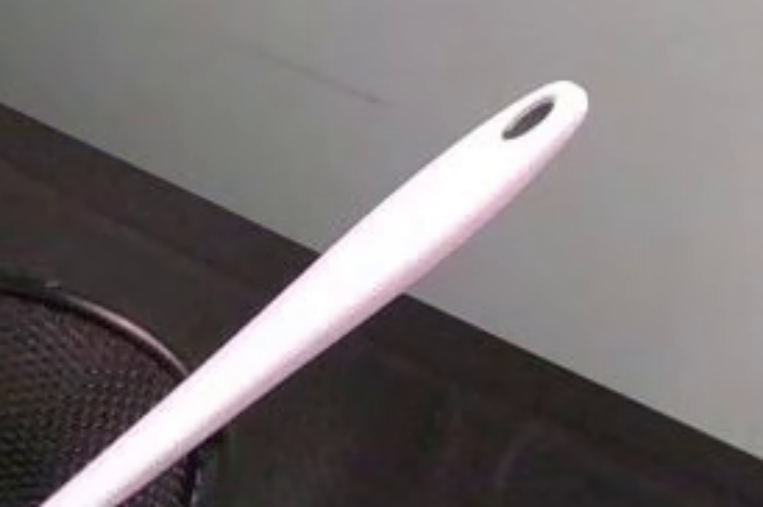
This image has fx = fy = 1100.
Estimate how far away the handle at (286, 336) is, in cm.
19.7
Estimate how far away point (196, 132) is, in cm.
80.7
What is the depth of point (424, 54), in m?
0.732
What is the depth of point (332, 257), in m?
0.194
